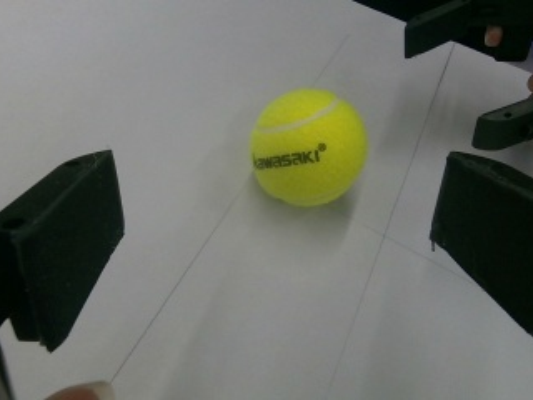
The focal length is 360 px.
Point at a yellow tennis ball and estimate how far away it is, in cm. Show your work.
Location: (308, 147)
Endpoints: (250, 147), (367, 147)
Size in the image = 367 - 250 = 117 px
True size ≈ 6.3 cm
Distance from the camera = focal length × true size / size in the image = 360 × 6.3 / 117 = 19.4 cm
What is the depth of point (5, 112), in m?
0.231
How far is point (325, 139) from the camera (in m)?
0.181
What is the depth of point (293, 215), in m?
0.226
